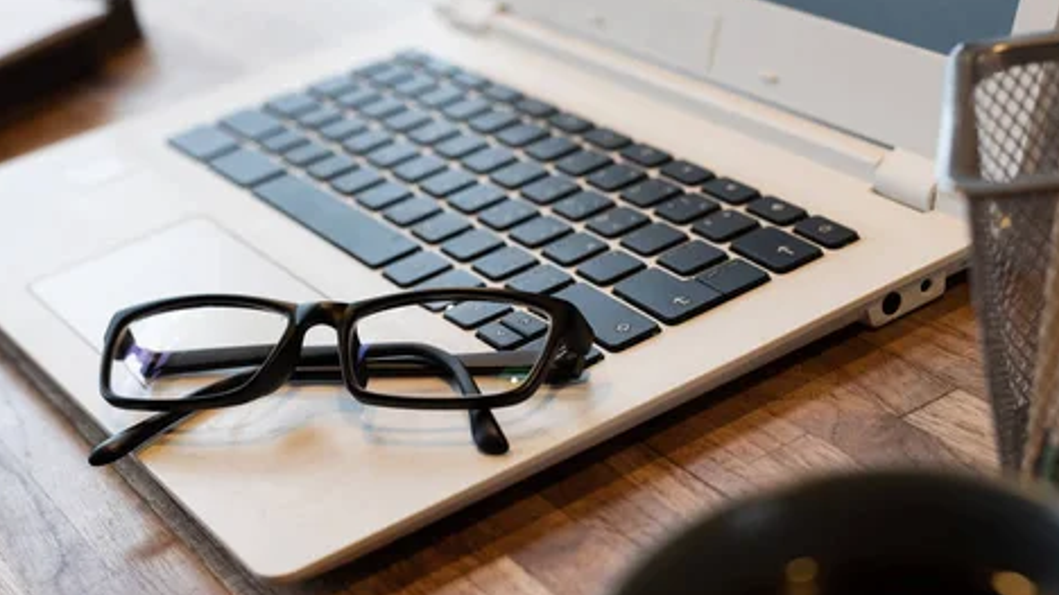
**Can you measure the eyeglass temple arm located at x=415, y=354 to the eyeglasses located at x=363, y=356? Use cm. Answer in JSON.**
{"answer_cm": 1.5}

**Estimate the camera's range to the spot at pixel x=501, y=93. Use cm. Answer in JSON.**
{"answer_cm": 82.6}

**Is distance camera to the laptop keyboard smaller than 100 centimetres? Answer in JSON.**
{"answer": true}

